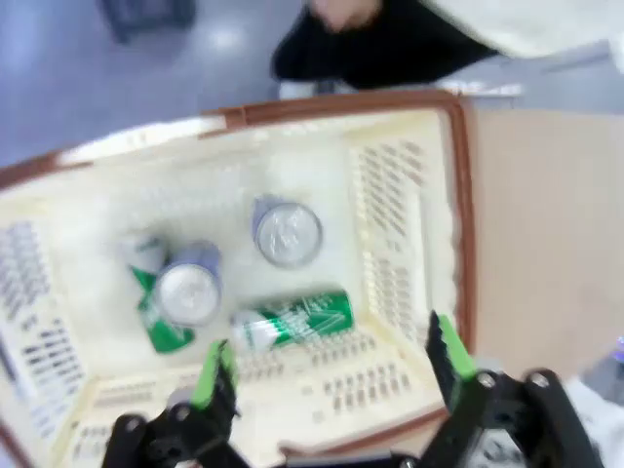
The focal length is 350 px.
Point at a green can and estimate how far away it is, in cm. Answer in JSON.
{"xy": [283, 322], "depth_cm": 36.6}
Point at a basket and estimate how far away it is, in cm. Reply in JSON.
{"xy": [375, 161], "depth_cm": 32.8}
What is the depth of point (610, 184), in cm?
54.0
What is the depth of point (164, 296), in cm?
24.9
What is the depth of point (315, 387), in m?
0.32
